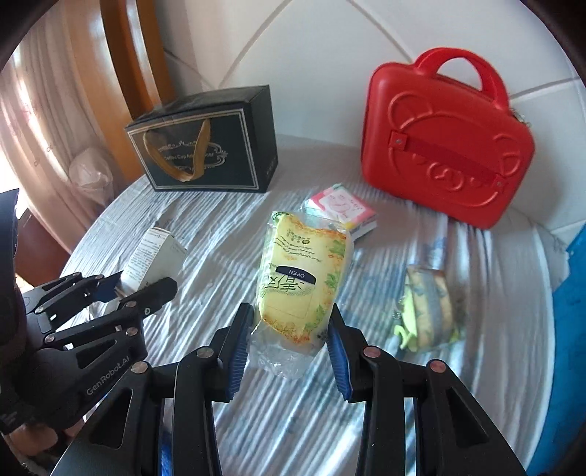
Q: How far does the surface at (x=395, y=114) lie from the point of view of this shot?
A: 24.8 centimetres
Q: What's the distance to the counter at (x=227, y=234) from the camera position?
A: 34.9 centimetres
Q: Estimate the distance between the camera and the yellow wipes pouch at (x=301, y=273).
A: 10.7 centimetres
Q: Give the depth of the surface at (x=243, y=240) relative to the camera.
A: 34.2 centimetres
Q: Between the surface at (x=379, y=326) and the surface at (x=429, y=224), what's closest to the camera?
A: the surface at (x=379, y=326)
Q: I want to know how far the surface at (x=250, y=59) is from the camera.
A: 39.2 centimetres
